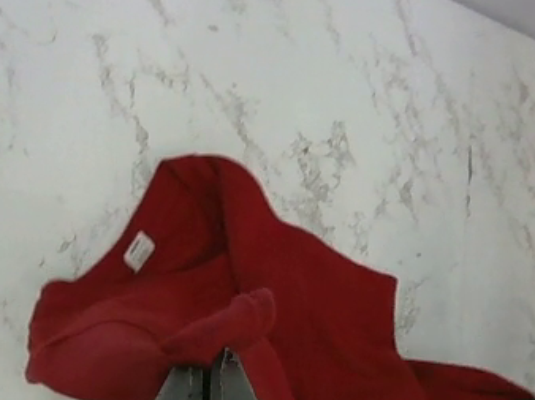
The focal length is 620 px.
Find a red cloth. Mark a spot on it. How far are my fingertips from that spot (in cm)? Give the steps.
Where the fingertips would meet: pixel (207, 364), depth ~ 14.9 cm
Red cloth: pixel (239, 280), depth ~ 47.2 cm
Forward = object depth - fingertip depth = 47.2 - 14.9 = 32.3 cm
Right of the fingertips ~ 2.1 cm
Down from the fingertips ~ -2.4 cm
Straight-line distance = sqrt(forward**2 + right**2 + down**2) = sqrt(32.3**2 + 2.1**2 + (-2.4)**2) = 32.5 cm
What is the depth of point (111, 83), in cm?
53.3
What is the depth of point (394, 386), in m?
0.47
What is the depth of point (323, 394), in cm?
47.0
